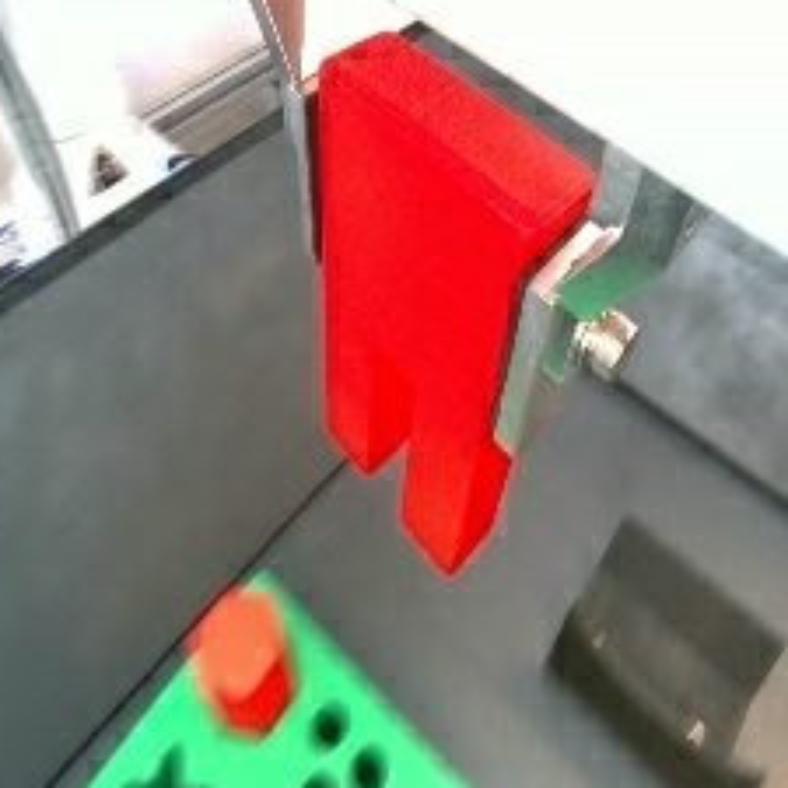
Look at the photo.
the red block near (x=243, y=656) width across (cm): 5
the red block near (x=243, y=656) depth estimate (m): 0.31
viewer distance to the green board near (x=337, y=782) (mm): 323
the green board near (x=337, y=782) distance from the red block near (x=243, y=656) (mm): 82
